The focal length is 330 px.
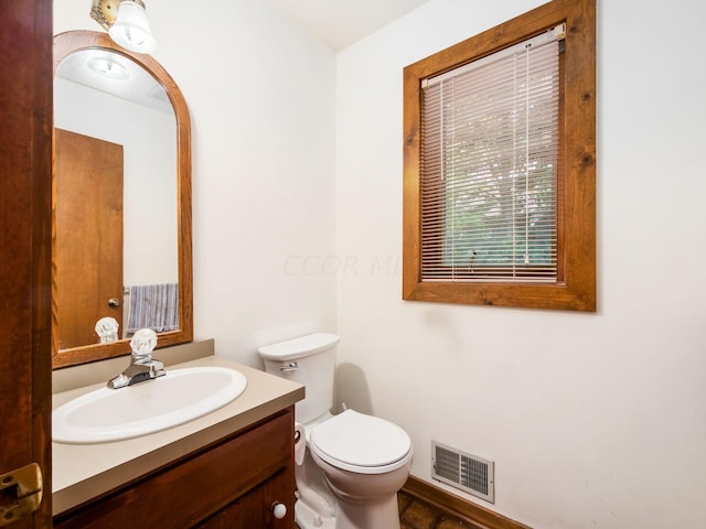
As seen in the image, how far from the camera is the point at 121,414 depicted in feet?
3.25

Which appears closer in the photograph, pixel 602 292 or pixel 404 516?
pixel 602 292

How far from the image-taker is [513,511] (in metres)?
1.42

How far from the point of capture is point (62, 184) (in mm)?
1038

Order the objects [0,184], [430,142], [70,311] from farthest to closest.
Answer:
1. [430,142]
2. [70,311]
3. [0,184]

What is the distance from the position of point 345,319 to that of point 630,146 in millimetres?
1518

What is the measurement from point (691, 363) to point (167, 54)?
85.4 inches

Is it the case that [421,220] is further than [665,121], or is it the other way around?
[421,220]

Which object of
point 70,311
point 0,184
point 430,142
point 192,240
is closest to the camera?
point 0,184

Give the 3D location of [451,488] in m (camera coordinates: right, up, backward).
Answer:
(0.47, -1.07, -1.57)

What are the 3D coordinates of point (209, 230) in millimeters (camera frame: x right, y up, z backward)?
(-617, 144, -1417)

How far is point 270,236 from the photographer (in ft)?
5.41

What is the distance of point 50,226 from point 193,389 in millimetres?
932

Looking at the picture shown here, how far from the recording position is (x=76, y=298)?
1.08 metres

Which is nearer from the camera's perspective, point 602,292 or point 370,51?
point 602,292

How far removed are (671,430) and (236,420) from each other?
55.8 inches

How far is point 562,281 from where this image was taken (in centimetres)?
132

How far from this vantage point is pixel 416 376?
5.61 ft

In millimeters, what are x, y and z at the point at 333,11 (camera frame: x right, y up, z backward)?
(-100, 1306, -1707)

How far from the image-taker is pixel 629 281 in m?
1.19

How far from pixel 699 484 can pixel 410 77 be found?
1.98 metres

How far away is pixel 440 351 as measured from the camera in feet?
5.32

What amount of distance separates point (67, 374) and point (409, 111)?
5.77 ft
